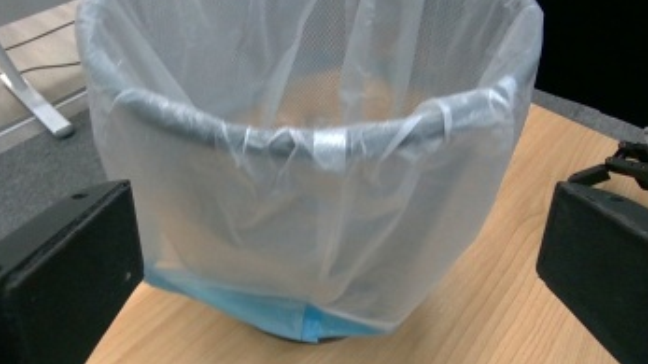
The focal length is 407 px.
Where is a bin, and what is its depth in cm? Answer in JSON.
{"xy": [310, 163], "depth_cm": 14.1}
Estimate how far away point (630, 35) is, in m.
0.935
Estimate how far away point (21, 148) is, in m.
1.410
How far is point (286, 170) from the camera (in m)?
0.144
